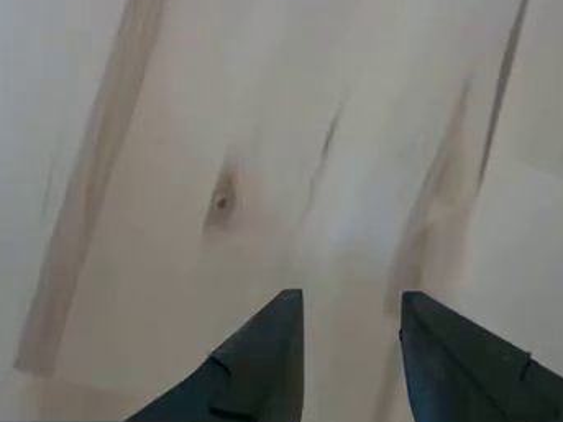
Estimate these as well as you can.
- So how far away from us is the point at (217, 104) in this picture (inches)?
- 6.9 in.
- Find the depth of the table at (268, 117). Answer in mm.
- 177 mm.
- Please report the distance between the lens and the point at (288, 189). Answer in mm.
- 177 mm.
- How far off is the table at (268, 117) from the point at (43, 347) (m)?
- 0.102 m.
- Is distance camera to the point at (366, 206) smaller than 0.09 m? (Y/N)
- N.
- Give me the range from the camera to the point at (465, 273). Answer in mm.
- 181 mm.
